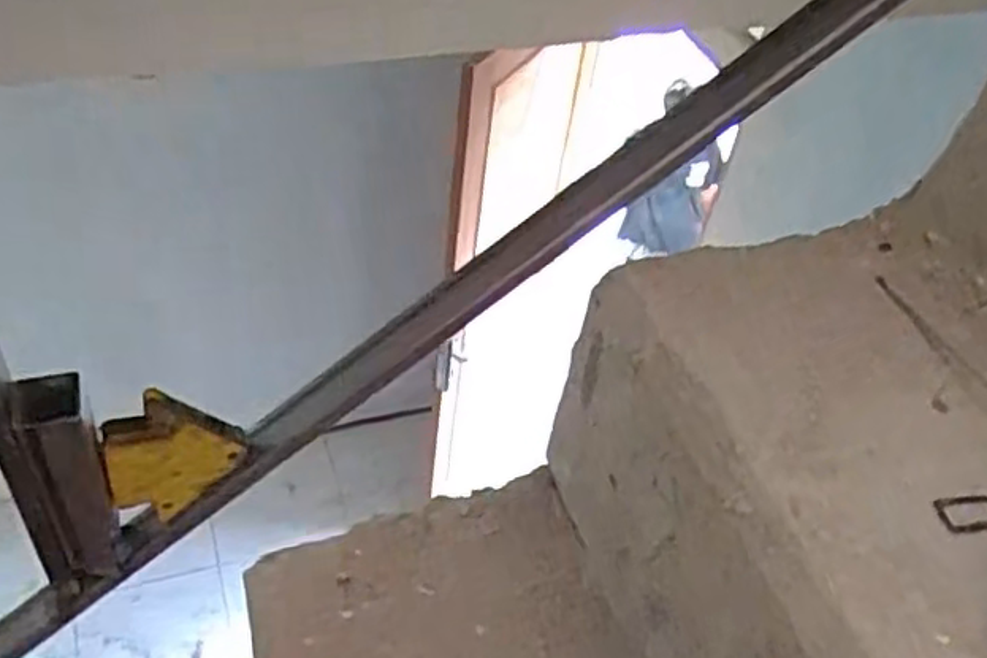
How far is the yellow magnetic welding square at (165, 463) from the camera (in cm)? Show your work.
Edge pixels: (114, 506), (224, 420)
Actual span: about 8.6 cm
Span in the image = sqrt((224 - 114)^2 + (506 - 420)^2) = 140 px
Focal length: about 930 px
Depth = focal length * actual span / span in the image = 930 * 8.6 / 140 = 57.1 cm
